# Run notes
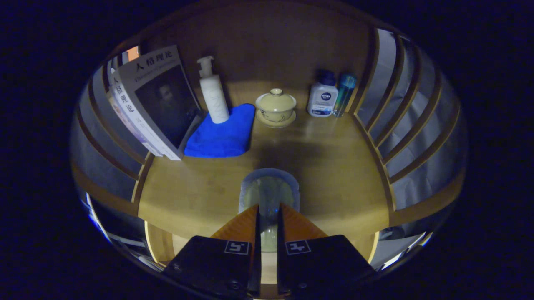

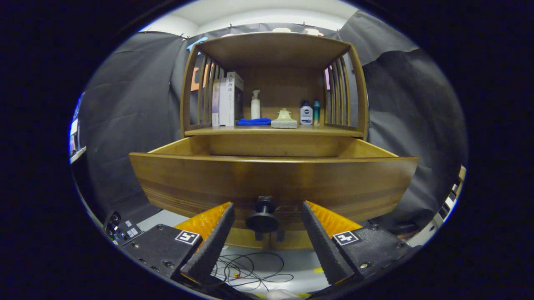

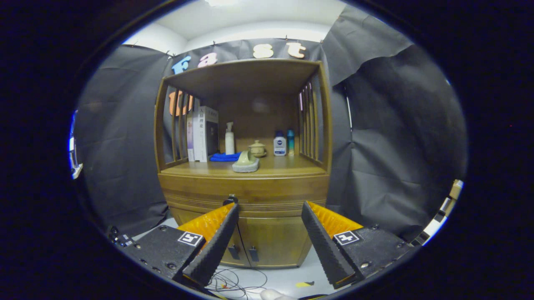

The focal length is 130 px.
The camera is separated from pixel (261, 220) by 346 mm.
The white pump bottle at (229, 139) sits 627 mm from the camera.
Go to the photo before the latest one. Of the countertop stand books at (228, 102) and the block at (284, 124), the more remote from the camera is the countertop stand books.
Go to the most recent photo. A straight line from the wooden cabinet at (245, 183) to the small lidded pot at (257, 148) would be 292 mm long.
